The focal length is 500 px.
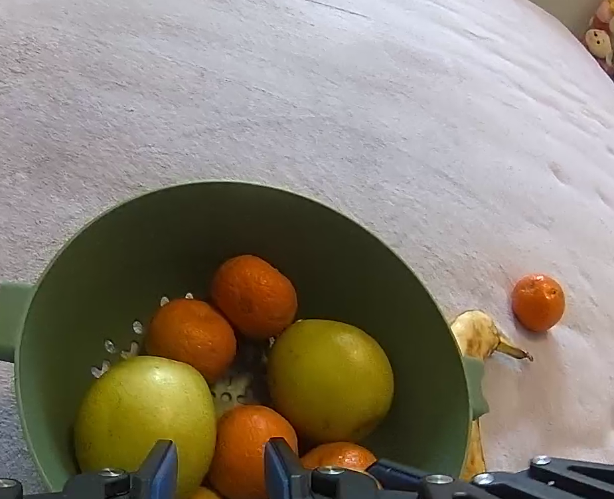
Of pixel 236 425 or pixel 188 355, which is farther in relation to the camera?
pixel 188 355

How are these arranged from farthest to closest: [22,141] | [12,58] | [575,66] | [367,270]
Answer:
[575,66] → [12,58] → [22,141] → [367,270]

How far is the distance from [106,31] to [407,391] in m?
0.416

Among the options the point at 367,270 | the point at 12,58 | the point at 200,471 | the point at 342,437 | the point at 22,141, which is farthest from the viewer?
the point at 12,58

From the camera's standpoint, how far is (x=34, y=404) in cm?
15.5

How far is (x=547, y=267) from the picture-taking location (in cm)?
44.8

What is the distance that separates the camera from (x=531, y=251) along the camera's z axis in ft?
1.479

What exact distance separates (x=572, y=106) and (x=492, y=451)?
2.551 ft

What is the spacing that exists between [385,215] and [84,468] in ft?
0.956

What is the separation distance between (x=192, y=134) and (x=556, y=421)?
360mm

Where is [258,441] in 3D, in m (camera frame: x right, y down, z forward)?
(-0.020, 0.084, 0.206)

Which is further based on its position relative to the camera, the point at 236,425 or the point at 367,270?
the point at 367,270

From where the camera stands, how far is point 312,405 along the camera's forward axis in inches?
8.96

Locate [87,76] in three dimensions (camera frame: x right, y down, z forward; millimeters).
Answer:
(-176, -153, 373)

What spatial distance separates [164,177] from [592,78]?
4.119 ft

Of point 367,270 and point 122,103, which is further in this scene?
point 122,103

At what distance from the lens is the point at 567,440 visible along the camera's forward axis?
1.098ft

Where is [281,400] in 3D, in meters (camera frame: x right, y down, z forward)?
(-0.012, 0.074, 0.236)

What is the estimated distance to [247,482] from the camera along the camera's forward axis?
7.88 inches

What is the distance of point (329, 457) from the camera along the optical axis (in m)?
0.213

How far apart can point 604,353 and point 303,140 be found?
0.345 metres

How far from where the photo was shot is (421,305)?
0.251 metres

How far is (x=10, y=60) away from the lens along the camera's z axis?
356 millimetres
